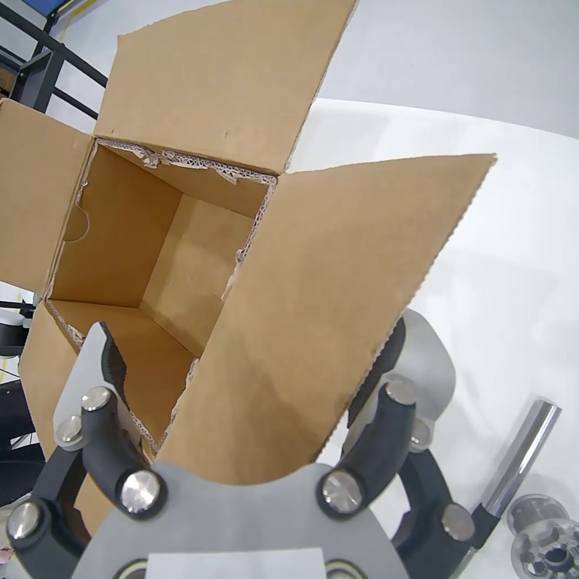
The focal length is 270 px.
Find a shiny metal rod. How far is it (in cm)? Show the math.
Location: (541, 419)
Opposite edges: (507, 451), (532, 464)
Size in the image = sqrt((532 - 507)^2 + (464 - 451)^2) = 28 px
Actual size ≈ 2.0 cm
Depth = focal length * actual size / size in the image = 270 * 2.0 / 28 = 19.3 cm
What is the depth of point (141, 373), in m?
0.314
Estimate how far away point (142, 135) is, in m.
0.259
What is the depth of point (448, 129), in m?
0.256
